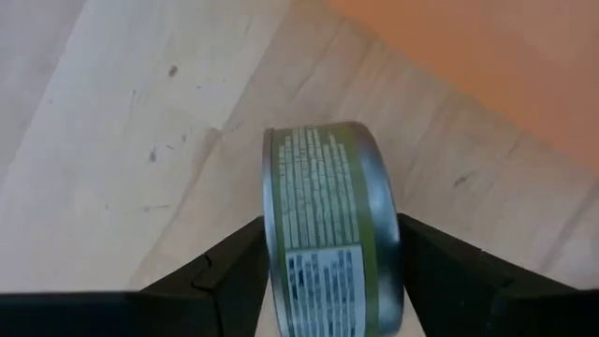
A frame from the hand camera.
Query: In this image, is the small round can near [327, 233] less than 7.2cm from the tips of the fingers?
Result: Yes
